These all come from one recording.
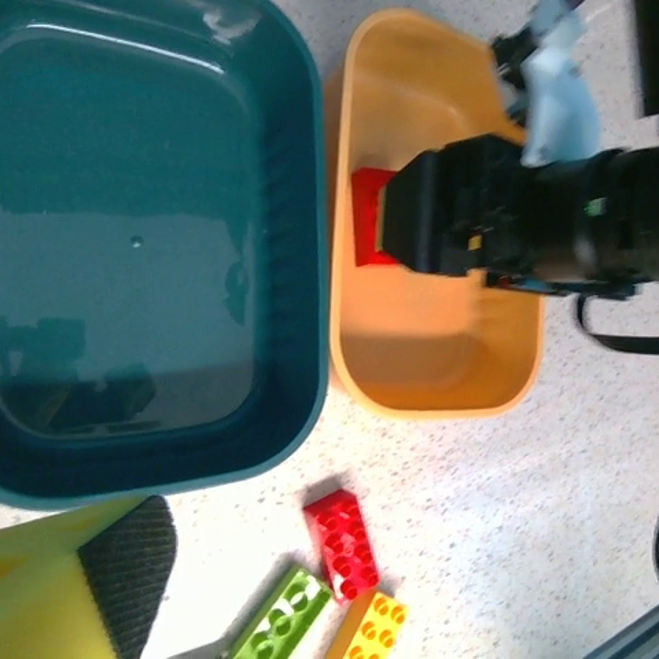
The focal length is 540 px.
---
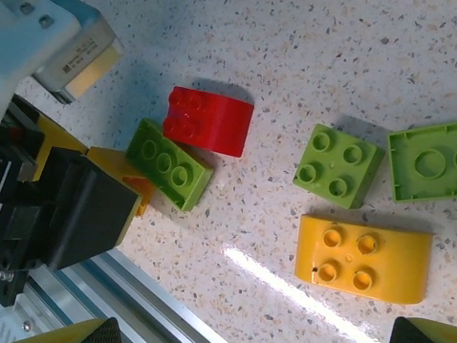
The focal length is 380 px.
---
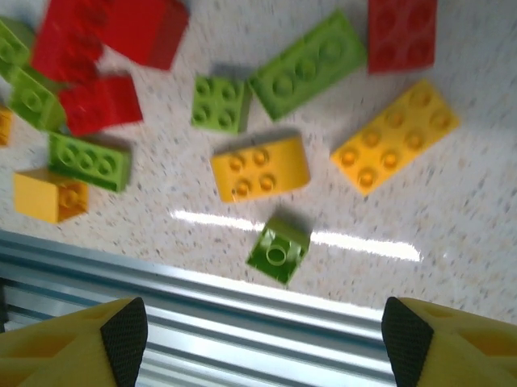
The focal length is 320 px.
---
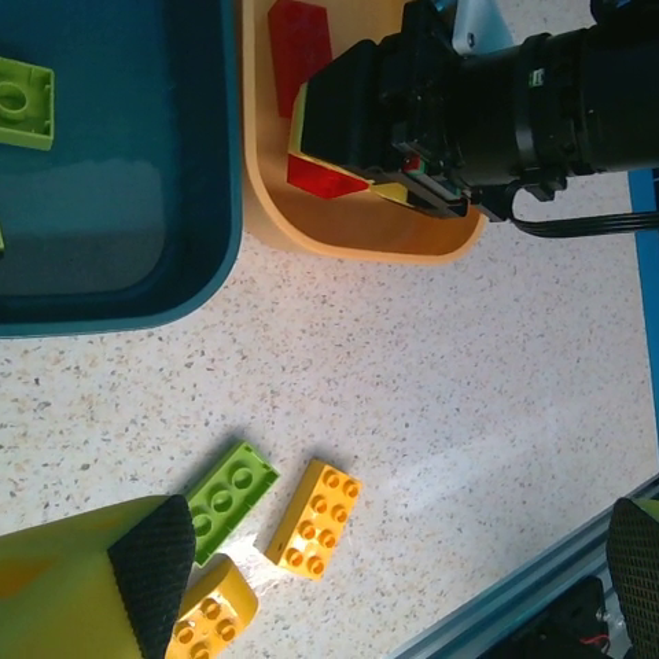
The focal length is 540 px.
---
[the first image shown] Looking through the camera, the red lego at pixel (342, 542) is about 33.4 cm away.
